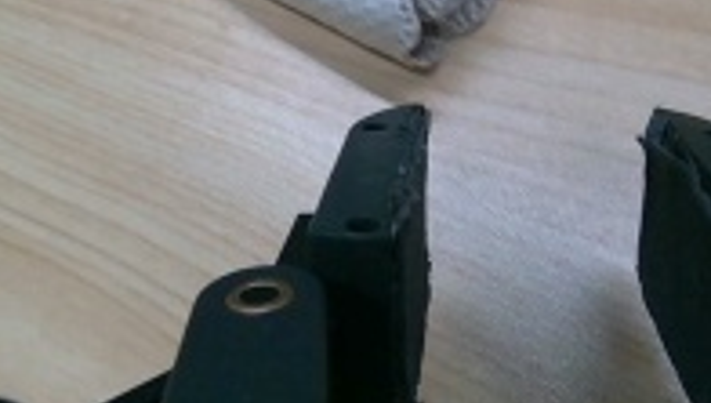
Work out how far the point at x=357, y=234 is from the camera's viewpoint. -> About 74 millimetres from the camera.
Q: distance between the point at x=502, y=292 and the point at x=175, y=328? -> Close to 50 millimetres.
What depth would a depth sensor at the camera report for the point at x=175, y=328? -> It's about 126 millimetres away.
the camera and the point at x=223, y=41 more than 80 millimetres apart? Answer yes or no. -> yes
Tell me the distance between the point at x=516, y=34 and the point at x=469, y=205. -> The distance is about 35 millimetres.
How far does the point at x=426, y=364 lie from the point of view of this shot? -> 117 millimetres or so.
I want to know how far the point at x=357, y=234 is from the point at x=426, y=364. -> The distance is about 48 millimetres.
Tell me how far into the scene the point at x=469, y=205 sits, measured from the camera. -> It's 126 millimetres away.
